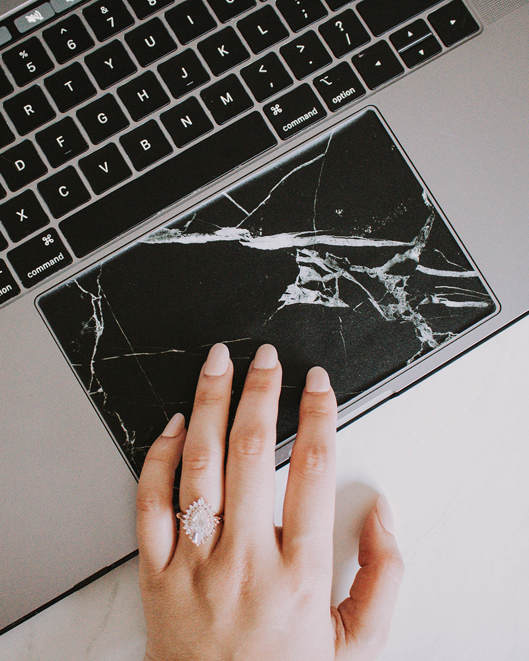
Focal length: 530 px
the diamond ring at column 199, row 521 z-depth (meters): 0.208
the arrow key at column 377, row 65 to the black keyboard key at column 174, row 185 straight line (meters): 0.094
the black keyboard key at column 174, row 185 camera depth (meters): 0.205
